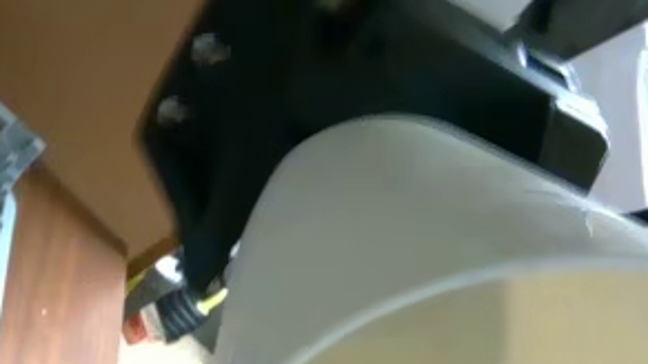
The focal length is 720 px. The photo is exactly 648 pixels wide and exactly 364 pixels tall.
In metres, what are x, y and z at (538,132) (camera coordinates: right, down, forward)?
(0.051, -0.012, 0.185)

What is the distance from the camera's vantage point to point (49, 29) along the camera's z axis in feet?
2.590

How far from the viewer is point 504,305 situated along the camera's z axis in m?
0.132

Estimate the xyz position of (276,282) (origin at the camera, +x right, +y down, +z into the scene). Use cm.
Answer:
(-0.6, 1.3, 9.5)

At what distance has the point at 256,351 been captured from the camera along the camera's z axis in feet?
0.276

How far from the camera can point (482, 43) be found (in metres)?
0.177

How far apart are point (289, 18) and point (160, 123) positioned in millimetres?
43

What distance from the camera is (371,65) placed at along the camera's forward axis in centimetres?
17.2

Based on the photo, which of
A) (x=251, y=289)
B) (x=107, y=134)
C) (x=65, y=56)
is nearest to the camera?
(x=251, y=289)

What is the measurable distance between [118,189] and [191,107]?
80.6 cm

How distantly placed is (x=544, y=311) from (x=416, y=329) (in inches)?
0.85

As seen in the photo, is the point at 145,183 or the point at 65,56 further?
the point at 145,183

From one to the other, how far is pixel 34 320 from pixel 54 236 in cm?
16.2

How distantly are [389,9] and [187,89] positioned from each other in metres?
0.053

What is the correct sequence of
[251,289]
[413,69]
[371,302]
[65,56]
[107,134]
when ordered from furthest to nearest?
[107,134] > [65,56] > [413,69] > [251,289] > [371,302]

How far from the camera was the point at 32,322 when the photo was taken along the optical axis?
69.6 centimetres

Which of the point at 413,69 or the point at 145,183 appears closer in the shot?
the point at 413,69

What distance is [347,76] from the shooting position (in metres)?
0.173

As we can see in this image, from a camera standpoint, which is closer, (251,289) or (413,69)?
(251,289)

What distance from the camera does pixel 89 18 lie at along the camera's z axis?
0.795m

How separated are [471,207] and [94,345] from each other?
75.8 centimetres

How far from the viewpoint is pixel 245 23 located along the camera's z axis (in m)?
0.170

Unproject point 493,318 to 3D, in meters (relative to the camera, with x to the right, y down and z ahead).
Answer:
(0.029, 0.024, 0.133)
